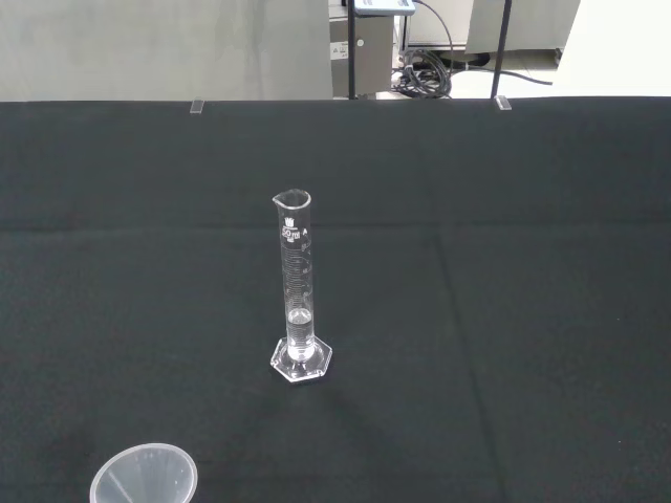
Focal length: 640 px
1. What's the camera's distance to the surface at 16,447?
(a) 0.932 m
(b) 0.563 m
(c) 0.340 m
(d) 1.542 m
b
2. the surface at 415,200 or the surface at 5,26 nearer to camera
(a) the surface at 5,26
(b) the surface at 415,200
b
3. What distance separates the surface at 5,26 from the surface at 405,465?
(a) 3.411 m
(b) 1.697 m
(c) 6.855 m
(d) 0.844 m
b
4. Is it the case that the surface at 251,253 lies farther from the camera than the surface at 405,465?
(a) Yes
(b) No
a
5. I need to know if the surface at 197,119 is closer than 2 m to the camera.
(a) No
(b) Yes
b
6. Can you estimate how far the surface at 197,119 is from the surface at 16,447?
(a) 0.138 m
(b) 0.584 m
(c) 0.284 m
b
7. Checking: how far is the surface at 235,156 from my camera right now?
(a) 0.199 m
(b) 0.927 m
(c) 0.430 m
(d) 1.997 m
b
